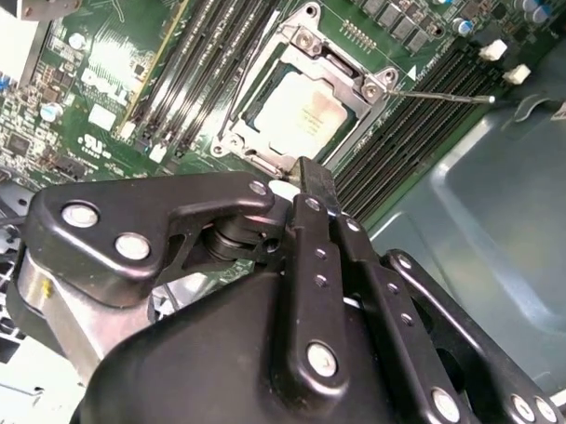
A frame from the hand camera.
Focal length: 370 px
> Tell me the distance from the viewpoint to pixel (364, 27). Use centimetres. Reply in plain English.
From where the picture was taken, pixel (364, 27) is about 19.2 cm away.
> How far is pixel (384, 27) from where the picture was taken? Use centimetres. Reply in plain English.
Along the camera's viewing axis, pixel (384, 27) is 19.1 cm out.
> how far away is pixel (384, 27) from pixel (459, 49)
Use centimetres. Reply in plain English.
The segment joining pixel (459, 49) and pixel (384, 27) has a length of 4.3 cm.
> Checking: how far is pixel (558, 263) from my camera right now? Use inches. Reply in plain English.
Looking through the camera, pixel (558, 263) is about 5.8 in away.
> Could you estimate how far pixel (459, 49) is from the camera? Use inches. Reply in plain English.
In this image, the depth of pixel (459, 49) is roughly 7.7 in.
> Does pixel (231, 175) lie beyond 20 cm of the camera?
No.
